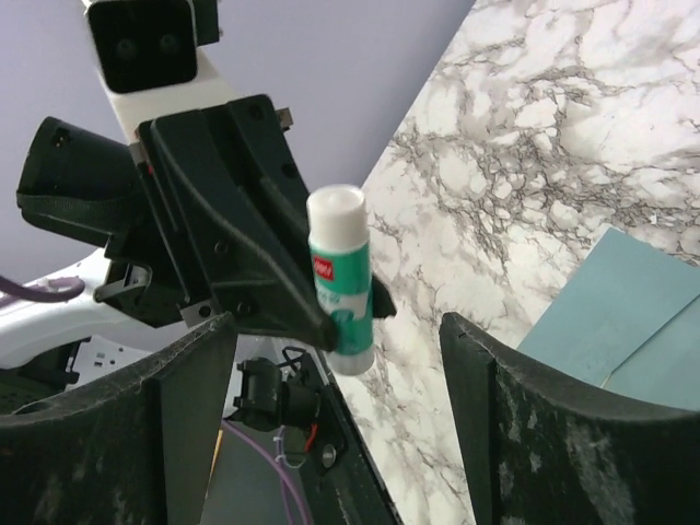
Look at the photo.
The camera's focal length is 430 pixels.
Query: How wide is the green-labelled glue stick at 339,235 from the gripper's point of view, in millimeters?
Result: About 18 mm
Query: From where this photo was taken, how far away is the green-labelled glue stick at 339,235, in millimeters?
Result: About 128 mm
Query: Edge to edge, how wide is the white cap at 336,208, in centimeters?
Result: About 1.7 cm
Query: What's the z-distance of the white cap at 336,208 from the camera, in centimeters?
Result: About 12.5 cm
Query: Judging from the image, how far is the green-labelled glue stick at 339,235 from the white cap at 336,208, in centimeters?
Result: About 0.8 cm
